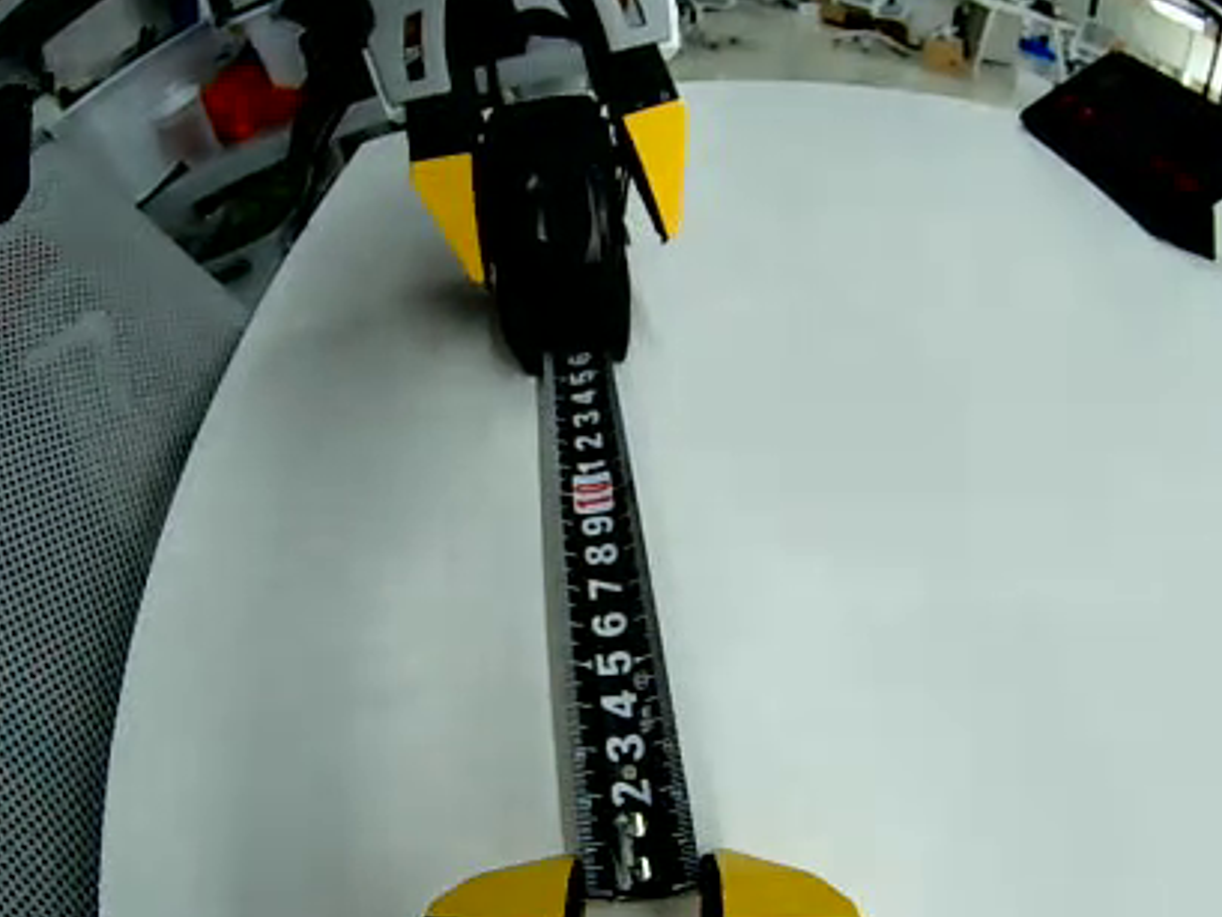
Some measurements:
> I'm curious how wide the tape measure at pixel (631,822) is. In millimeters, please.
Around 24 mm.
